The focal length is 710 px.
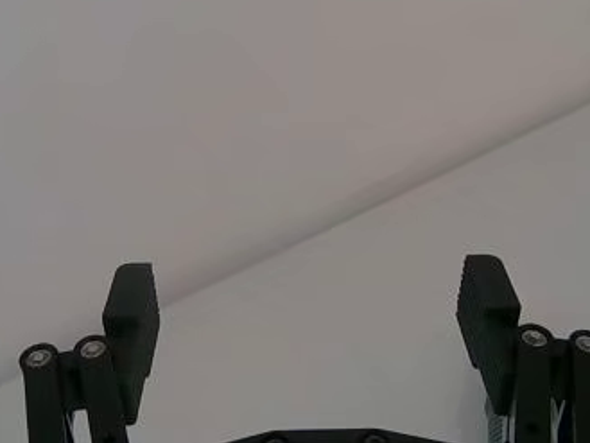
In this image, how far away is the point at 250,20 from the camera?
35.4cm

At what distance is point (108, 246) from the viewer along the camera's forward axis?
377 mm

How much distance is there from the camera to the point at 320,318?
0.392m

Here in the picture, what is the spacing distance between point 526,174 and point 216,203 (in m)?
0.210

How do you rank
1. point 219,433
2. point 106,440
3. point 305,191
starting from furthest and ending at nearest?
1. point 305,191
2. point 219,433
3. point 106,440

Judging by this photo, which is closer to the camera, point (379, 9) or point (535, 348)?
point (535, 348)

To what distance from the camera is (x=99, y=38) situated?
0.323 meters

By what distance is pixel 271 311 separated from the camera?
40.1 centimetres

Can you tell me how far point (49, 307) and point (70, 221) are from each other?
0.175 ft

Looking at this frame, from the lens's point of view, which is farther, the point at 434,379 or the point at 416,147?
the point at 416,147

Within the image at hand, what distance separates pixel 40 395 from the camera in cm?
13.5

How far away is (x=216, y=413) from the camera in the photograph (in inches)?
13.44

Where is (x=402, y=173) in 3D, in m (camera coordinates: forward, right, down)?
(0.467, 0.071, -0.032)

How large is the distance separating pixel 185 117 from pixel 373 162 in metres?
0.138

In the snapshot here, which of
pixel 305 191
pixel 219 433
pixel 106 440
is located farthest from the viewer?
pixel 305 191

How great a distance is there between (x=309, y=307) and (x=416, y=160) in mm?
133

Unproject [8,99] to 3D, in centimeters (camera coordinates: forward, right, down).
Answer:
(31.7, -13.1, -5.6)

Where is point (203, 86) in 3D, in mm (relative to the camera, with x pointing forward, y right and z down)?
(358, -47, -69)

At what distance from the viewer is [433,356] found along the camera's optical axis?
35.2 centimetres

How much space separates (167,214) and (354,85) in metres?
0.130

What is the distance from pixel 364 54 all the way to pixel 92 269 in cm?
19.3

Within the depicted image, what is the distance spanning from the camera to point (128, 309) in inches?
6.03
